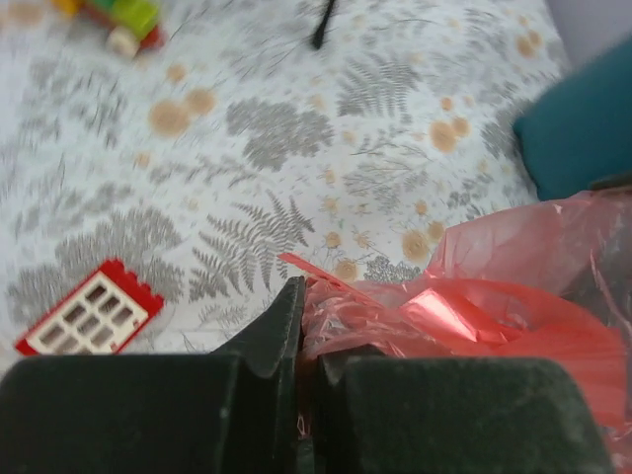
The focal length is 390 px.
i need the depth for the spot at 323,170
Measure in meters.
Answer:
approximately 0.464 meters
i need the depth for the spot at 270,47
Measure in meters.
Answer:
approximately 0.466 meters
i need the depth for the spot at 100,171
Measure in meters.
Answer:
approximately 0.370 meters
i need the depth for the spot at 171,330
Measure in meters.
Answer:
approximately 0.370 meters
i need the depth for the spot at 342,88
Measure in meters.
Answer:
approximately 0.496 meters
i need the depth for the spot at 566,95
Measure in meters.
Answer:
approximately 0.523 meters
